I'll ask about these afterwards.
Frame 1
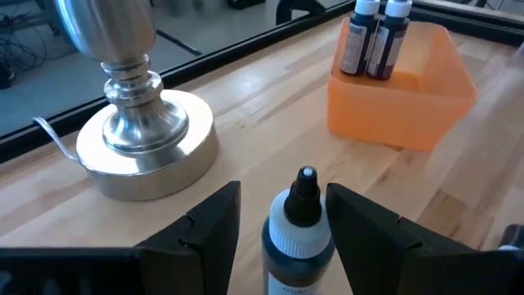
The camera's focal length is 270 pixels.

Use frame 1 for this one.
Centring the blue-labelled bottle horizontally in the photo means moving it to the left.
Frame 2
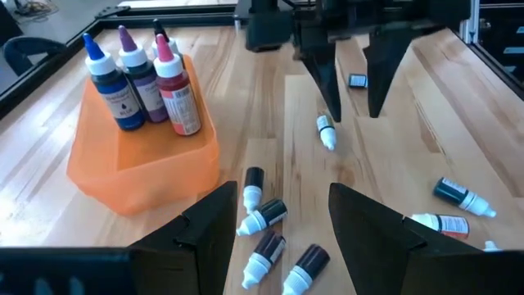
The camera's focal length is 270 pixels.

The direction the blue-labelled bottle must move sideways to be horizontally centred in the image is right.
